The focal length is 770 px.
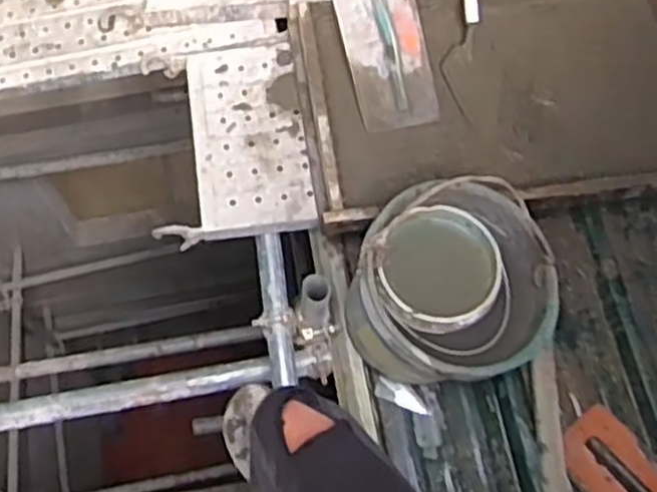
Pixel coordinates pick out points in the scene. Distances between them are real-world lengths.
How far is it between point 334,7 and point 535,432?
90.2 centimetres

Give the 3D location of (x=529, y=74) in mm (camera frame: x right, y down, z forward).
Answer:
(404, -353, 1576)

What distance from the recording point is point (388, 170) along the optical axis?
150.1 cm

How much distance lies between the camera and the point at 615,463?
1516 millimetres

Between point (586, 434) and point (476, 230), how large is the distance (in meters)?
0.472

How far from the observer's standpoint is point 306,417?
90.1cm

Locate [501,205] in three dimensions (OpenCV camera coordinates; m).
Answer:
(0.289, -0.074, 1.347)

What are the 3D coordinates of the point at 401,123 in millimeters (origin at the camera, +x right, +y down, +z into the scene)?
(142, -246, 1524)

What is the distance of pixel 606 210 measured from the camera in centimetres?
169.7

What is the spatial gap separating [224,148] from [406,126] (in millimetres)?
367

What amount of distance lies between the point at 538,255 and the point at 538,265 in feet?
0.056

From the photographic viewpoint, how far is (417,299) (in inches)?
51.54

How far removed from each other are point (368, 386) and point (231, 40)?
0.773 metres

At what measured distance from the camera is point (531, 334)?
4.436 feet

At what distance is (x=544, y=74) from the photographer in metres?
1.577

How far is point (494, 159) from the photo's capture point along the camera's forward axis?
1.560 metres

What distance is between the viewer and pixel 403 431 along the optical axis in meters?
1.533
